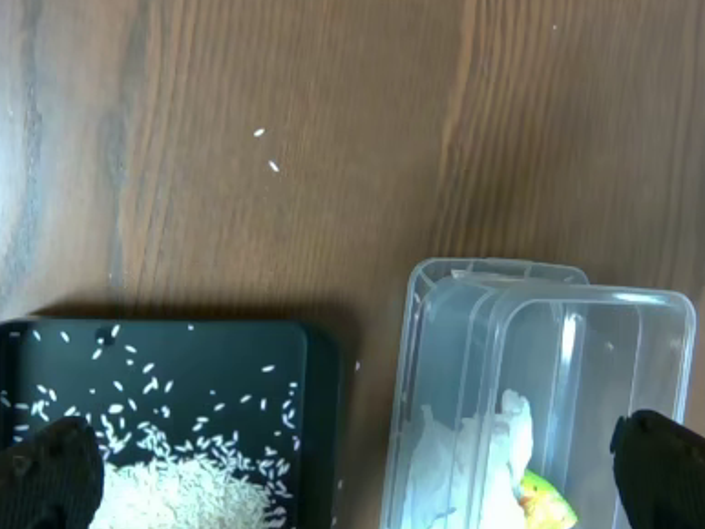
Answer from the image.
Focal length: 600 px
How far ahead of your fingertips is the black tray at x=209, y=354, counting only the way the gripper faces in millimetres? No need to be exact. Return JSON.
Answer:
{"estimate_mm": 211}
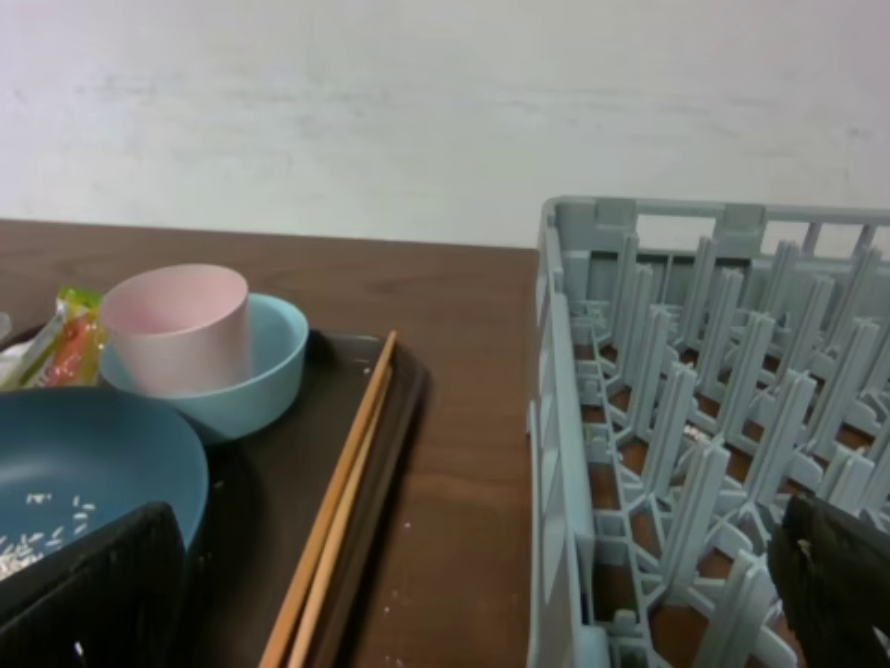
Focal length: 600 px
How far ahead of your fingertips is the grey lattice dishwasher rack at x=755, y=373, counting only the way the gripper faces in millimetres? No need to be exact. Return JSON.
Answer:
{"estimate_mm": 219}
